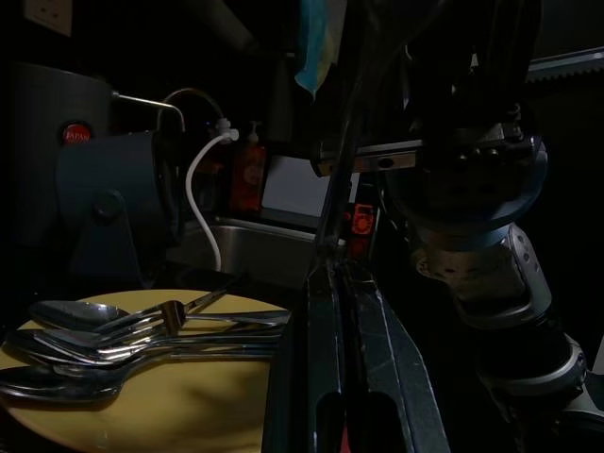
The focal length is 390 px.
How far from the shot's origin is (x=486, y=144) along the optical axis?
0.495 feet

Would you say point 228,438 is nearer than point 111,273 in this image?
Yes

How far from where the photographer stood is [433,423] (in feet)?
0.199

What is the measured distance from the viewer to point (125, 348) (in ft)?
0.812

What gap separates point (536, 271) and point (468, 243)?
0.094 meters

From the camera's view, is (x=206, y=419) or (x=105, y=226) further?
(x=105, y=226)

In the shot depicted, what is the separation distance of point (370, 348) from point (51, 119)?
51.5cm

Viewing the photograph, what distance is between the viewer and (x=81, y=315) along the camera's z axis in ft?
0.854

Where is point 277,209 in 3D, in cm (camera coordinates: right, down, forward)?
(-7.4, -3.6, 101.2)

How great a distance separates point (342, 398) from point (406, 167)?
0.125m

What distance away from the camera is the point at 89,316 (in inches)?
10.31

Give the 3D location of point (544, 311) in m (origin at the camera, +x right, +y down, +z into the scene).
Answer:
(0.154, 0.058, 0.246)

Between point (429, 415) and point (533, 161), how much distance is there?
12.7cm

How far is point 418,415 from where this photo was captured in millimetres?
61

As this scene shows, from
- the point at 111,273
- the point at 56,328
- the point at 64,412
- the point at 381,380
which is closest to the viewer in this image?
the point at 381,380

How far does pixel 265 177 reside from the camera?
3.219 ft

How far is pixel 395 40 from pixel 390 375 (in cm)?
7.5

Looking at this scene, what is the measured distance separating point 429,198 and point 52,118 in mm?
469

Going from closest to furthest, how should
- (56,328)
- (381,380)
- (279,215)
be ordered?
(381,380), (56,328), (279,215)

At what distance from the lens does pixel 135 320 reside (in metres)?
0.270

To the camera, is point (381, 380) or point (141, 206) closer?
point (381, 380)

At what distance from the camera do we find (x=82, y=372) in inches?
8.34

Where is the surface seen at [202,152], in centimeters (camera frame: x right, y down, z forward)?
(-18.7, -12.7, 69.0)
